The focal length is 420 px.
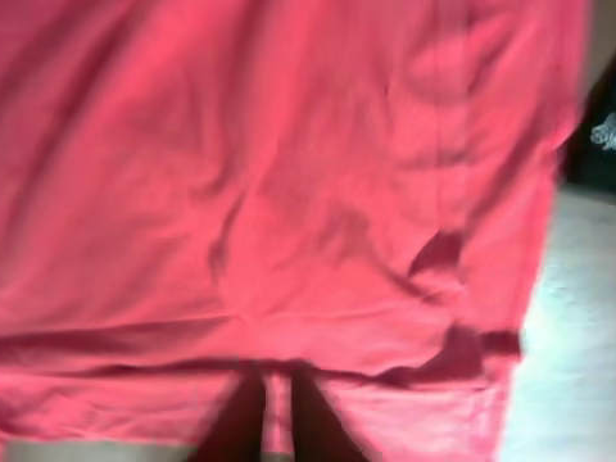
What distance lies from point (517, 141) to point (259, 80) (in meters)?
0.153

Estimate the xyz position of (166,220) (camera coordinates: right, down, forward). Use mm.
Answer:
(-92, -7, 262)

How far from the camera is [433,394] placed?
334mm

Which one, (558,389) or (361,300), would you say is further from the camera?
(558,389)

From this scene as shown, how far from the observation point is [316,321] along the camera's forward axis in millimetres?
302

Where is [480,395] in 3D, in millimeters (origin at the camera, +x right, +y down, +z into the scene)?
(134, 129, 335)

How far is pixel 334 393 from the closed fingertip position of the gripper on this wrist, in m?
0.255

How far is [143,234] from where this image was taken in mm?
266

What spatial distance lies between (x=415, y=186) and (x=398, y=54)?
0.252ft

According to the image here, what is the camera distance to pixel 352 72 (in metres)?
0.232

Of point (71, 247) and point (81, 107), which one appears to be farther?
point (71, 247)

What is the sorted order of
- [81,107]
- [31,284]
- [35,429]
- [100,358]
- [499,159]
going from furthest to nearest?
[35,429], [100,358], [31,284], [499,159], [81,107]

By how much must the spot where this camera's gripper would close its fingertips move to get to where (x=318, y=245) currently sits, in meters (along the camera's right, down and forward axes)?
(0.014, -0.025, 0.177)

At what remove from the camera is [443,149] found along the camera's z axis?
0.822ft

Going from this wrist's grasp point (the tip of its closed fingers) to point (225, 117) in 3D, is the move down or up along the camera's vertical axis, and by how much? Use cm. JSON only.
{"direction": "up", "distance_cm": 10.0}

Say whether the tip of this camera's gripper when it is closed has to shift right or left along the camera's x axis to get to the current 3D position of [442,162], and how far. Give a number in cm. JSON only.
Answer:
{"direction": "right", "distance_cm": 8.7}

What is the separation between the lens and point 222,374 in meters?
0.323

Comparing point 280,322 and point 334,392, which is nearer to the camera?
point 280,322

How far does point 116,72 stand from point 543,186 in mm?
259

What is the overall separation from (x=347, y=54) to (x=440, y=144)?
75 mm

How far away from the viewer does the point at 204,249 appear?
0.273 meters

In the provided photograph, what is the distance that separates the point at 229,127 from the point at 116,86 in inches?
2.67

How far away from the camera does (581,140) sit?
0.806 feet

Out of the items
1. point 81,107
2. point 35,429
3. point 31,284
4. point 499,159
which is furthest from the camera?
point 35,429

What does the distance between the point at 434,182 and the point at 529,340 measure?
0.147m

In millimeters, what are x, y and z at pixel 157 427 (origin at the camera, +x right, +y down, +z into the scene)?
(-131, 171, 350)

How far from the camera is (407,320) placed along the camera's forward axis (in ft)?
0.992
